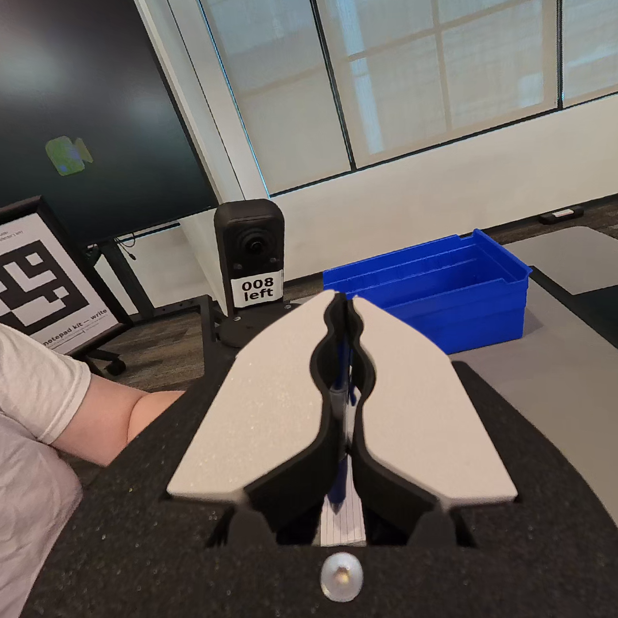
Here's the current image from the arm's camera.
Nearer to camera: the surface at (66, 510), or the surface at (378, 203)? The surface at (66, 510) sits closer.
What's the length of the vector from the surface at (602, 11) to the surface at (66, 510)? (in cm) 361 cm or so.
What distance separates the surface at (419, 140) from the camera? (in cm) Close to 271 cm.
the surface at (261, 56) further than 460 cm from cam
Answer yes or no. No
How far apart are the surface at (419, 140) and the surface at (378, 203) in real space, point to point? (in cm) I'd say 54 cm.
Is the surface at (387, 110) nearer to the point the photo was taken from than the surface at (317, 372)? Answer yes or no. No
